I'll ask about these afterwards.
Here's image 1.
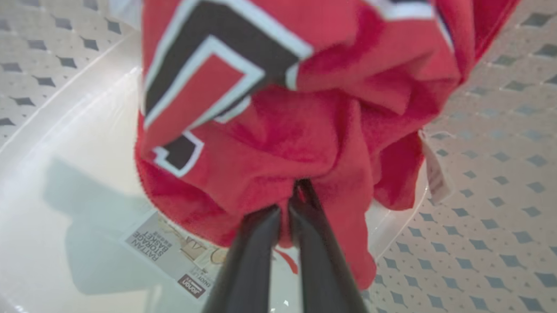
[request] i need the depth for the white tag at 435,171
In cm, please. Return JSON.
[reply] {"answer_cm": 16.1}
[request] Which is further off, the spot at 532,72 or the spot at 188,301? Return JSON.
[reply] {"answer": "spot at 188,301"}
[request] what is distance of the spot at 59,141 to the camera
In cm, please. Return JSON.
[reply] {"answer_cm": 11.4}
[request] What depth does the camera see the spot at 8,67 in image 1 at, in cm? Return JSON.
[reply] {"answer_cm": 8.3}
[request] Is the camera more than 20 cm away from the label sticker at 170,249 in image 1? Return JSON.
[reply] {"answer": false}
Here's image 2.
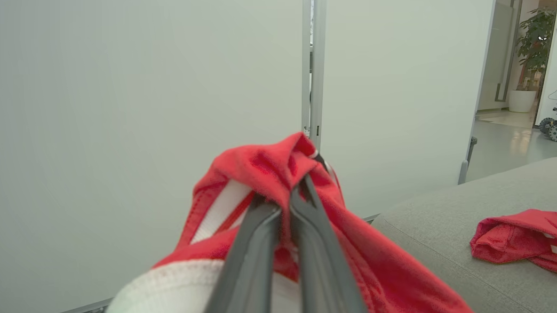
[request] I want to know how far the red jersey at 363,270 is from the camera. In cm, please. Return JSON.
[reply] {"answer_cm": 9.5}
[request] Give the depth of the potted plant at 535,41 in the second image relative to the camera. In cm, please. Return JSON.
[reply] {"answer_cm": 359.8}
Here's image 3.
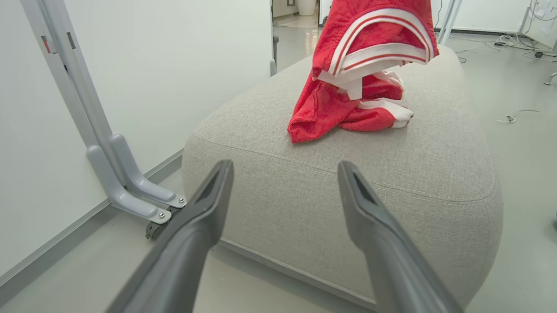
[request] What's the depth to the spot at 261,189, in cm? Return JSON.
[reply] {"answer_cm": 42.5}
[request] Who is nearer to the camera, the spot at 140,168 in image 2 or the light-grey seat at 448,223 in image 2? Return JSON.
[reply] {"answer": "light-grey seat at 448,223 in image 2"}
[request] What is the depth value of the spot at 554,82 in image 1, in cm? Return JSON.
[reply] {"answer_cm": 9.0}
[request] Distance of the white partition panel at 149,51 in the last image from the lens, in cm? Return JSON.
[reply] {"answer_cm": 74.4}
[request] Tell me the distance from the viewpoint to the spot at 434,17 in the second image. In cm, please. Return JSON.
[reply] {"answer_cm": 101.5}
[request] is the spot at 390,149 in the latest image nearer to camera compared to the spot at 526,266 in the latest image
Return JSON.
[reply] {"answer": true}
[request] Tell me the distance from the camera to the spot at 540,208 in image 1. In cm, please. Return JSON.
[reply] {"answer_cm": 11.3}
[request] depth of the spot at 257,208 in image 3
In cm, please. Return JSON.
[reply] {"answer_cm": 44.3}
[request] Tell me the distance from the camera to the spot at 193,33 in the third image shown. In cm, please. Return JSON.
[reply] {"answer_cm": 88.4}
